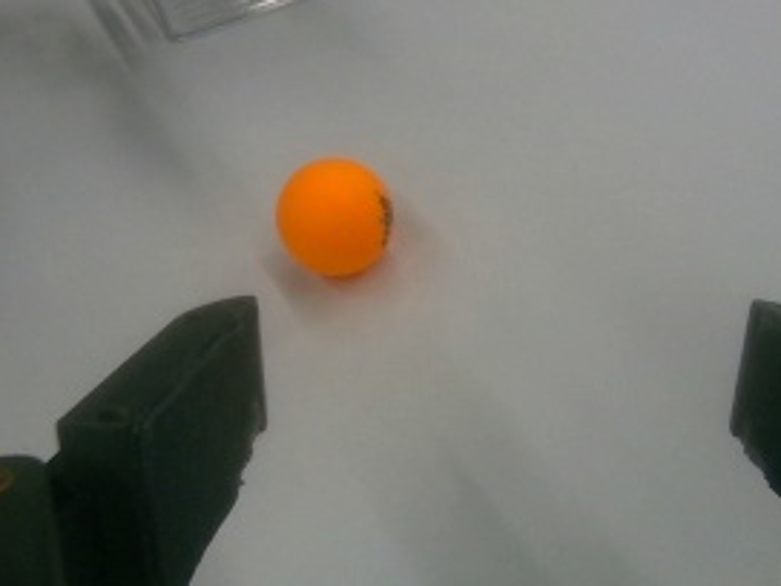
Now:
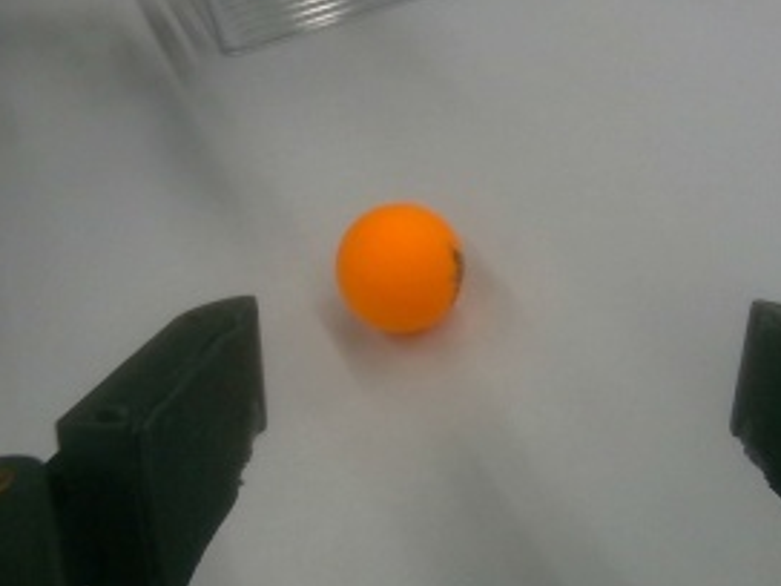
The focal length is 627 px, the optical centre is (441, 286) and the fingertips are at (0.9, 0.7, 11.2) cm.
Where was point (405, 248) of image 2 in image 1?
[337, 196]
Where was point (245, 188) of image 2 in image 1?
[195, 161]
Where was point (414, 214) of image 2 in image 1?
[345, 165]
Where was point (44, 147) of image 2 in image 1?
[1, 133]
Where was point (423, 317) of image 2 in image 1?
[358, 259]
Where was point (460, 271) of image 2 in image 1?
[389, 215]
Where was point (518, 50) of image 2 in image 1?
[449, 26]
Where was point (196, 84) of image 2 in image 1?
[145, 69]
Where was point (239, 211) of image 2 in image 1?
[192, 181]
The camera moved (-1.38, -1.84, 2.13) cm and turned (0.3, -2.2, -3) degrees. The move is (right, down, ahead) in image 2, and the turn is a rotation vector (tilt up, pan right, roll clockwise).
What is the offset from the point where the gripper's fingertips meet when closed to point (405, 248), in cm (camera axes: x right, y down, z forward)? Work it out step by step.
In image 1: (337, 196)
Lens distortion: small
Corrected for the turn = (337, 196) rotated by (-0.3, 2.2, 3) degrees = (366, 195)
Parallax in y = 195 - 248 = -53 px
Pixels from centre = 195 - 286 = -91 px
Depth = (focal length * move down - pixels from centre * move ahead) / parallax = (627 * (-1.84) - (-91) * 2.13) / (-53) = (-1153.68 - (-193.83)) / (-53) = -959.85 / (-53) = 18.1 cm
Right of the camera = (x - centre x) * depth / focal length = (405 - 441) * 18.1 / 627 = -1.0 cm
Down from the camera = (y - centre y) * depth / focal length = (248 - 286) * 18.1 / 627 = -1.1 cm
Offset = (right, down, depth) - fingertips = (-1.0, -1.1, 18.1) - (0.9, 0.7, 11.2) = (-1.9, -1.8, 6.9) cm
Between the fingers? no
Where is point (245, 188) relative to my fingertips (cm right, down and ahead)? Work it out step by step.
In image 1: (195, 161)
Lens distortion: small
Corrected for the turn = (195, 161) rotated by (-0.3, 2.2, 3) degrees = (229, 154)
Parallax in y = 154 - 188 = -34 px
Pixels from centre = 154 - 286 = -132 px
Depth = (focal length * move down - pixels from centre * move ahead) / parallax = (627 * (-1.84) - (-132) * 2.13) / (-34) = (-1153.68 - (-281.16)) / (-34) = -872.52 / (-34) = 25.7 cm
Right of the camera = (x - centre x) * depth / focal length = (245 - 441) * 25.7 / 627 = -8.0 cm
Down from the camera = (y - centre y) * depth / focal length = (188 - 286) * 25.7 / 627 = -4.0 cm
Offset = (right, down, depth) - fingertips = (-8.0, -4.0, 25.7) - (0.9, 0.7, 11.2) = (-8.9, -4.7, 14.5) cm
Between the fingers? no
